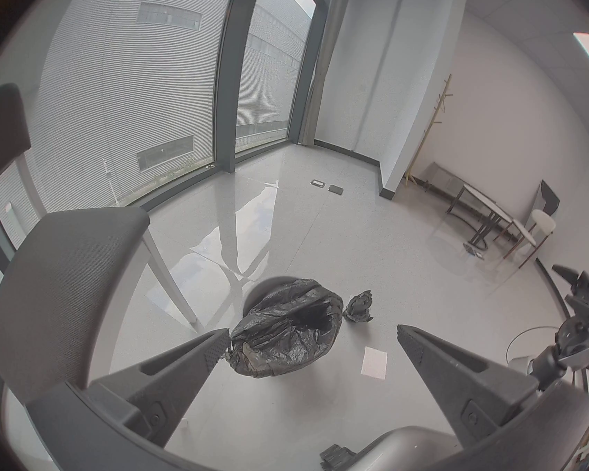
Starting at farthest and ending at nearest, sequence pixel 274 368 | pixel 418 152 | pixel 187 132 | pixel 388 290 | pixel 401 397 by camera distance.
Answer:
pixel 418 152, pixel 187 132, pixel 388 290, pixel 401 397, pixel 274 368

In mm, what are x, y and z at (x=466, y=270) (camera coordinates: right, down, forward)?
(1316, 257, 1010)

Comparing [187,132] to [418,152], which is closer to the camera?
[187,132]

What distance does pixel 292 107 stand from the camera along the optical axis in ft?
7.109

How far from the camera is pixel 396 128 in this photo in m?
1.840

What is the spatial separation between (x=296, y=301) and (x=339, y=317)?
0.117 meters

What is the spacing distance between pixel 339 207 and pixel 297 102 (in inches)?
72.25

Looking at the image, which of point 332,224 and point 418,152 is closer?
point 332,224

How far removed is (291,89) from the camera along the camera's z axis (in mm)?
1908

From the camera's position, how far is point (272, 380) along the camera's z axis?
448 mm

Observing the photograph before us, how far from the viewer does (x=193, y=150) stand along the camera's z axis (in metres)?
1.149

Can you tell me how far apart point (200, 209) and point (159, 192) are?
1.000ft

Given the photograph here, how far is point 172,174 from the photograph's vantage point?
105.6 cm

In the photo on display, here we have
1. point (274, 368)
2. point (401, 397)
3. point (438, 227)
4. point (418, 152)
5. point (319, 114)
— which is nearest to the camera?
point (274, 368)

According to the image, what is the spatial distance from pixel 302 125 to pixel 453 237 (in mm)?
2323

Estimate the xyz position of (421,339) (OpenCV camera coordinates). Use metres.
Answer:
(0.055, 0.046, 0.060)

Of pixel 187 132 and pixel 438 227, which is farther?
pixel 438 227

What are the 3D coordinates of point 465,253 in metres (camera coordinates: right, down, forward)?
(1.504, 0.144, 1.184)

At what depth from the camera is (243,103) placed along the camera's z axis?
132.8 cm

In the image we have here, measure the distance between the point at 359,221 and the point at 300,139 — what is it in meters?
1.842

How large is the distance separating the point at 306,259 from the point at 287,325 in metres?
0.501

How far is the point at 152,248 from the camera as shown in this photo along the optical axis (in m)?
0.316

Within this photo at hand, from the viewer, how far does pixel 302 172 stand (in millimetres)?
1656
